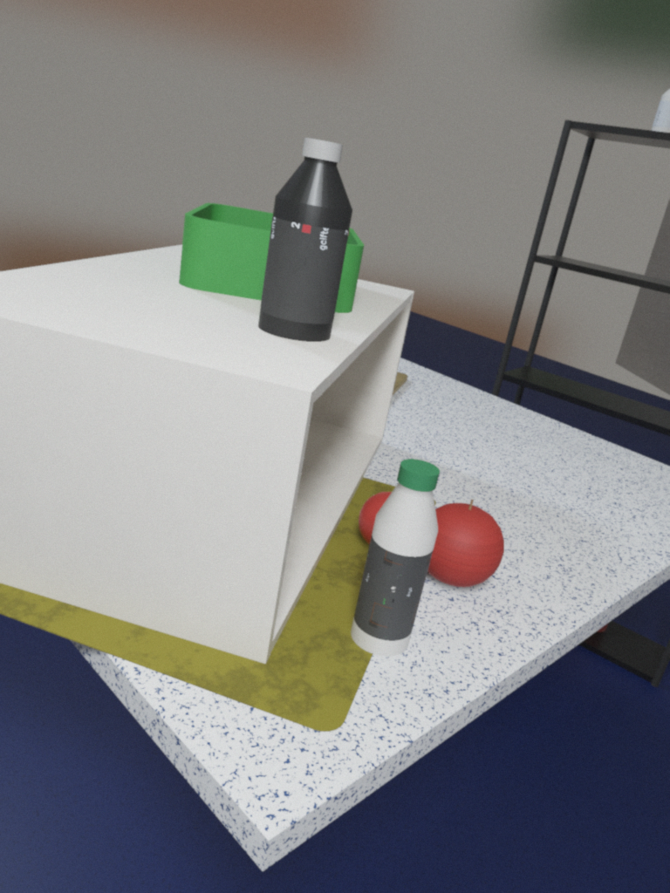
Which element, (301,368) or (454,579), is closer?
(301,368)

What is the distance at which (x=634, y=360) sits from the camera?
210.64 inches

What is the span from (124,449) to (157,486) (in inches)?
1.35

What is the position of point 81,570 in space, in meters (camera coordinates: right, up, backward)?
(-0.193, -0.095, -0.542)

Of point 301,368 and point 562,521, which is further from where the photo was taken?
point 562,521

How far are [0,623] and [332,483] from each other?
1.124 m

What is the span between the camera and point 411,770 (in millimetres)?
1398

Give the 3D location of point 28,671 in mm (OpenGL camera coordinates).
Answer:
(-634, -464, -1466)

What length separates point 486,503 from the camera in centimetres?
87.5

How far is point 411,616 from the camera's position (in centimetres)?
55.7

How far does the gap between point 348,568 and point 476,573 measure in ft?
0.394

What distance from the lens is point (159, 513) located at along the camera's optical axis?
1.667 ft

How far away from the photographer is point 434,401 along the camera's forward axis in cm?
124.2

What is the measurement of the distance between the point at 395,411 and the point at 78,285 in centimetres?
62.9

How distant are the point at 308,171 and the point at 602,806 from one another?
1371 millimetres

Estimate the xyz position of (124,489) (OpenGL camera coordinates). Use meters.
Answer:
(-0.151, -0.031, -0.508)

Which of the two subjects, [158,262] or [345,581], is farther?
[158,262]

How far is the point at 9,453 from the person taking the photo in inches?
20.53

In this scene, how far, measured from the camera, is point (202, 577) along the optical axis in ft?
1.698

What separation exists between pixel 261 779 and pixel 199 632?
13.2 cm

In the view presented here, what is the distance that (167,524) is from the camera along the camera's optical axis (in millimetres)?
510

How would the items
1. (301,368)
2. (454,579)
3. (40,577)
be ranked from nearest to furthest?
(301,368), (40,577), (454,579)

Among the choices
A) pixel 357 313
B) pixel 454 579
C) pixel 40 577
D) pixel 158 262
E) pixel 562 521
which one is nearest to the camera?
pixel 40 577
